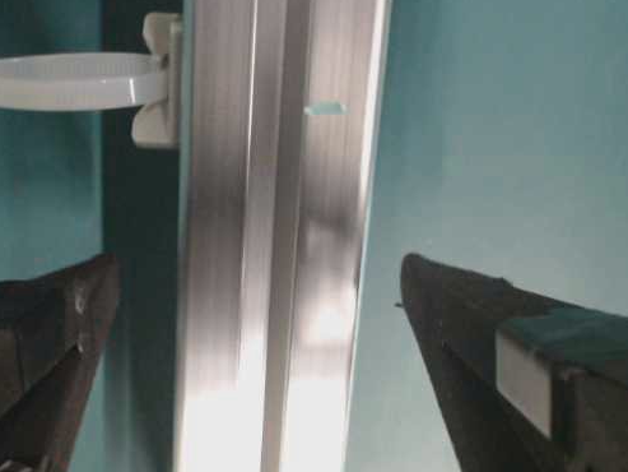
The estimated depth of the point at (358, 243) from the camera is 12cm.
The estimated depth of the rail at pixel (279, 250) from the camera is 13cm.
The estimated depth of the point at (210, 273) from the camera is 12cm.
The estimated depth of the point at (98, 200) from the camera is 17cm.
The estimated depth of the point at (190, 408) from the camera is 13cm.
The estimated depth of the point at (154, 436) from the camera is 19cm.
